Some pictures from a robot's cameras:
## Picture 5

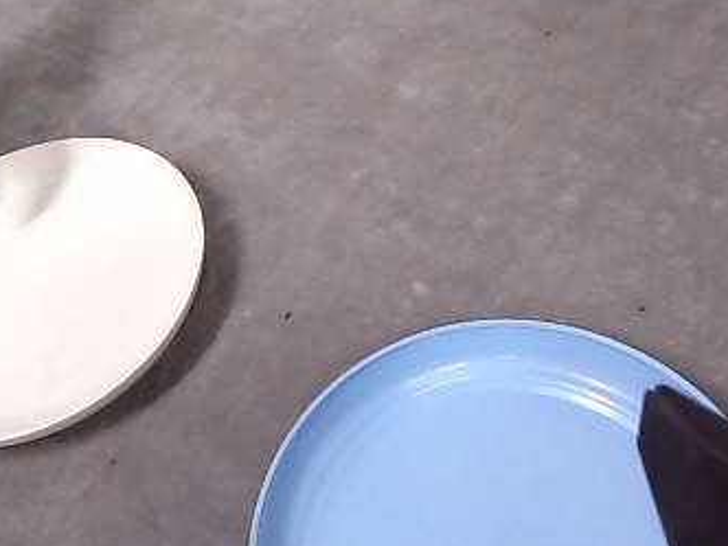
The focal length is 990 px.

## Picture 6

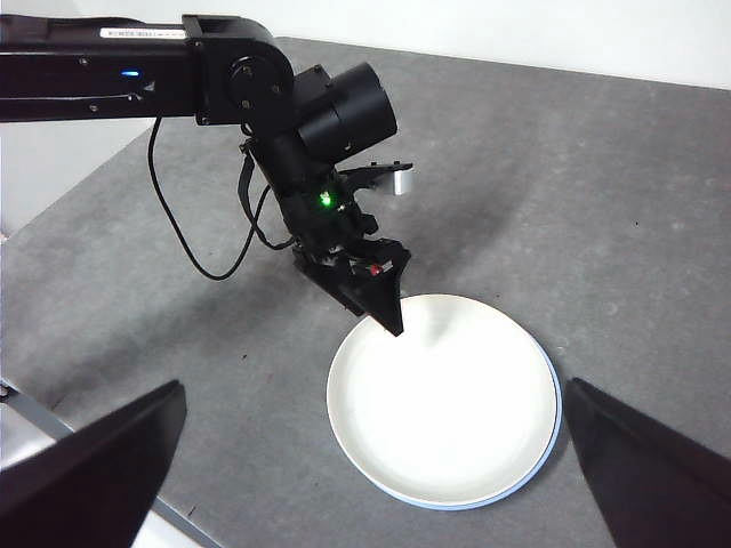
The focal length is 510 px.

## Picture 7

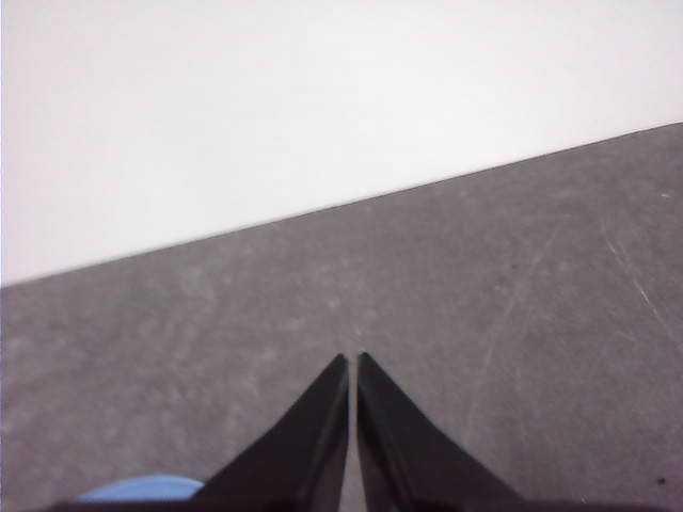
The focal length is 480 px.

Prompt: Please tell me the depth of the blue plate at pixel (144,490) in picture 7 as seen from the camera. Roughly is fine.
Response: 32 centimetres.

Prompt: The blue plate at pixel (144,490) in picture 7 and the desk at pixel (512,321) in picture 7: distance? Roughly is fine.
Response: 31 centimetres.

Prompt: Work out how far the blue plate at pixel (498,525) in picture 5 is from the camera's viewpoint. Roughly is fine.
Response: 42 centimetres.

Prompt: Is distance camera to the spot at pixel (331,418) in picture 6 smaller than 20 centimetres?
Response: No.

